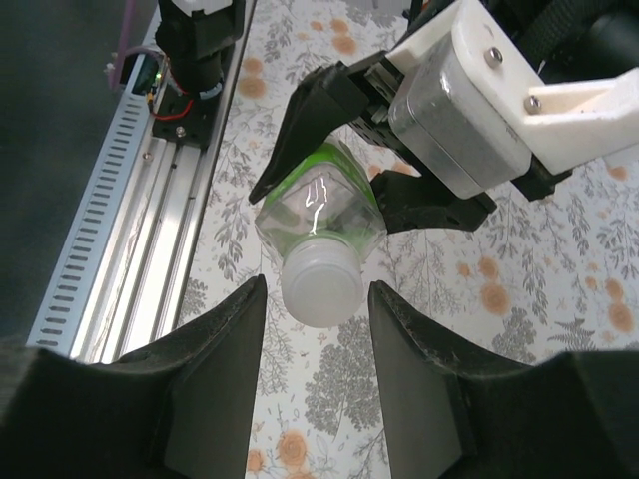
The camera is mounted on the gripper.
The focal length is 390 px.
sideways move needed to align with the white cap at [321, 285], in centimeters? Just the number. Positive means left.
-0.2
